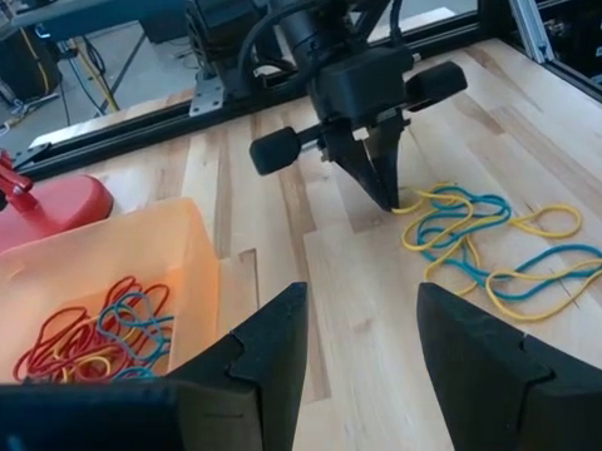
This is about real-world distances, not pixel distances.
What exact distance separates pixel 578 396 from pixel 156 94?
3472 mm

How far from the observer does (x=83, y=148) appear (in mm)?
613

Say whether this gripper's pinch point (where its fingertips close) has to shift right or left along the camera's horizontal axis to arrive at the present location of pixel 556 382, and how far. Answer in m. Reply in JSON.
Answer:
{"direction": "right", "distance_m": 0.019}

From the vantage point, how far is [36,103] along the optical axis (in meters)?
3.74

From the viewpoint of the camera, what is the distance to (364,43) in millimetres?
317

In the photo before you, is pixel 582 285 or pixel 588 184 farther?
pixel 588 184

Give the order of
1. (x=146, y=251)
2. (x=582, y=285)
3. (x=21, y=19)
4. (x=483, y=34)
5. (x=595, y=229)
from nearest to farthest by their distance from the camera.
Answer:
(x=582, y=285) < (x=595, y=229) < (x=146, y=251) < (x=483, y=34) < (x=21, y=19)

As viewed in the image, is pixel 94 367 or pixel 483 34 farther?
pixel 483 34

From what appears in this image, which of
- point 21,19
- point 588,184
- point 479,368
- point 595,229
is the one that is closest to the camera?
point 479,368

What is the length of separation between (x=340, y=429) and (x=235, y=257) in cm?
18.3

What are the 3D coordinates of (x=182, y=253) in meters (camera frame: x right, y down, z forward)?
(-0.106, 0.025, 0.374)

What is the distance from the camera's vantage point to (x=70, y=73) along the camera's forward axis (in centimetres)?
398.7

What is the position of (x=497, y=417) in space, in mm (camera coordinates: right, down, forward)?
(32, 32, 64)

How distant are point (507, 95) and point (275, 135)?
281 mm

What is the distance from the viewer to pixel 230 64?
55.6cm

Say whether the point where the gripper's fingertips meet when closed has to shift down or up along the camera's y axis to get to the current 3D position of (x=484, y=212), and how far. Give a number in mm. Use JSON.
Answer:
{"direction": "up", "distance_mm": 31}

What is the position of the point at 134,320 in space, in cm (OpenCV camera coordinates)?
(-13.5, 7.7, 33.9)

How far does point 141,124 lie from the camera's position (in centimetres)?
62.5

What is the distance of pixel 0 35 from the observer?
3.50 metres

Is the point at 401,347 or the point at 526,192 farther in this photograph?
the point at 526,192

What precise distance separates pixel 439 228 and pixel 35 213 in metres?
0.44

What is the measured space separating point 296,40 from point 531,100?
26.5 cm

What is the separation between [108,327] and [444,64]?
354mm

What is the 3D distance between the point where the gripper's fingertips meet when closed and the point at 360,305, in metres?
0.19

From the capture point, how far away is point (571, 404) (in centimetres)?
4.7

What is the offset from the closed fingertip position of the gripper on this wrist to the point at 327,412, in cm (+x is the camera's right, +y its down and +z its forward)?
(-0.1, 9.4, 13.6)

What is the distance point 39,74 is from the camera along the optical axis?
11.980ft
